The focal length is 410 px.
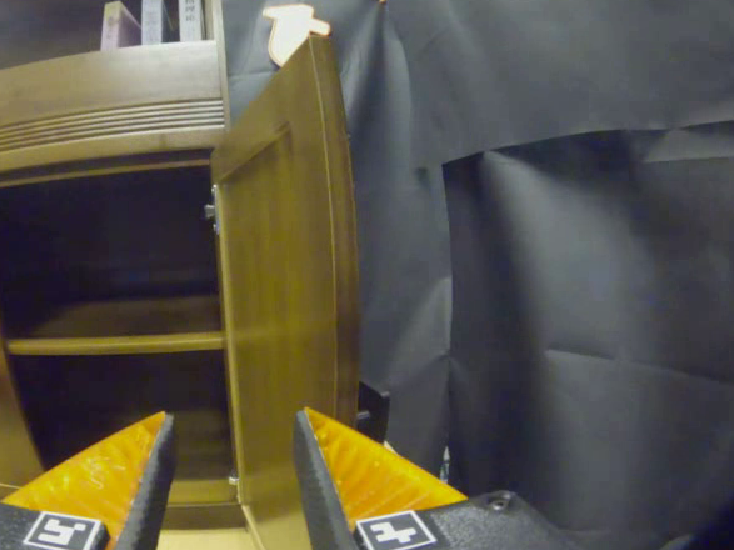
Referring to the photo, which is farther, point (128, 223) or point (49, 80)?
point (128, 223)

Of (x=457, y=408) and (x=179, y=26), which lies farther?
(x=457, y=408)

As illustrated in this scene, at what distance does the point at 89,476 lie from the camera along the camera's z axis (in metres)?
0.08

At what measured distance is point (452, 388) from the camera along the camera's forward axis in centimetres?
108.0

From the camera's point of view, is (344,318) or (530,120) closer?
(344,318)

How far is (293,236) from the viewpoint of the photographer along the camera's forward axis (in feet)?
0.56

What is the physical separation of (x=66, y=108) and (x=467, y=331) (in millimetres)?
959

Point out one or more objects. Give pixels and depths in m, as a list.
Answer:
- books [154,19]: 0.498 m

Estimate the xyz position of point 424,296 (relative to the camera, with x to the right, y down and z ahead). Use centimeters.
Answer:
(16.3, 6.8, 111.1)

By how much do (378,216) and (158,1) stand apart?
2.563 feet

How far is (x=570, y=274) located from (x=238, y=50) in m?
0.99

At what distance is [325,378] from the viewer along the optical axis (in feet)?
0.50

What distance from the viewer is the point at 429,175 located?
107.9 cm

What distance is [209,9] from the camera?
37.6 centimetres

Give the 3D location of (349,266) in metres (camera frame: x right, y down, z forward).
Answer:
(-0.006, -0.003, 0.139)

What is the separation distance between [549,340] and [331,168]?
671mm

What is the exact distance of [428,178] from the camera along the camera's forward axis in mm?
1079

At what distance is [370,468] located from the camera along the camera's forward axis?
4.20 inches
